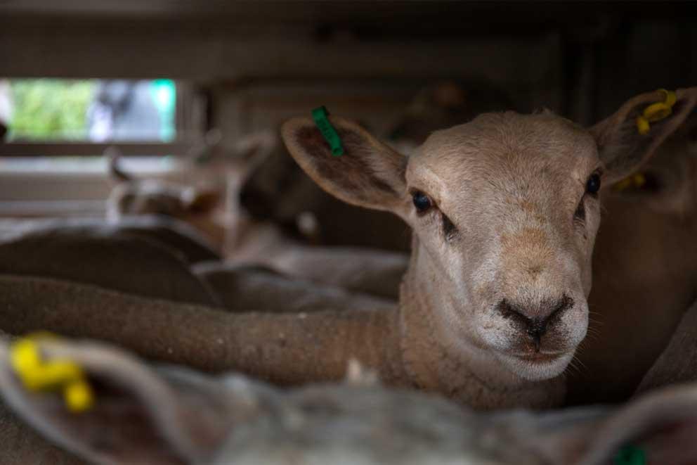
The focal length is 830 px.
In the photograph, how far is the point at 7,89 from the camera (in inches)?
392

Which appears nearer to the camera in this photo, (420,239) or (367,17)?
(420,239)

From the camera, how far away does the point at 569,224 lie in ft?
6.95

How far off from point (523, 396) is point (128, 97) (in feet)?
30.7

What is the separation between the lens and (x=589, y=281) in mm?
2248

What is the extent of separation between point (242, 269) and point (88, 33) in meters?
6.00

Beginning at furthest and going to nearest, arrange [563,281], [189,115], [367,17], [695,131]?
1. [189,115]
2. [367,17]
3. [695,131]
4. [563,281]

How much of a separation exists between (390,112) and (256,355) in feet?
22.3

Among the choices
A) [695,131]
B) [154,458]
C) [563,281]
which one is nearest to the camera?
[154,458]

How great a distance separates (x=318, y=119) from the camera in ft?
7.99

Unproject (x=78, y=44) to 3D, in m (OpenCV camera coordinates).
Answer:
(-2.91, -2.02, 8.99)

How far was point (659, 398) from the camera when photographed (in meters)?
1.13

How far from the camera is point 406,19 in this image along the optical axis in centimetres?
801

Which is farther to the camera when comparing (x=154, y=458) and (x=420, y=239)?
(x=420, y=239)

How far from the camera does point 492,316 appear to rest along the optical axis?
76.9 inches

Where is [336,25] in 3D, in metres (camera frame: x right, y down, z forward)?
(-0.12, -2.09, 8.46)

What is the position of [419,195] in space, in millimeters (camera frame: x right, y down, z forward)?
(205, -107, 2402)

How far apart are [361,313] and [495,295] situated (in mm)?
878

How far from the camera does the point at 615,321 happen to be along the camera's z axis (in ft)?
9.53

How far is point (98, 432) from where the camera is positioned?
3.97ft

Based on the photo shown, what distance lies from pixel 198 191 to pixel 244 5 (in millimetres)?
1761

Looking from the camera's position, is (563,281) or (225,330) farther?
(225,330)

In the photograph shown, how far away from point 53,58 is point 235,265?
5.84m
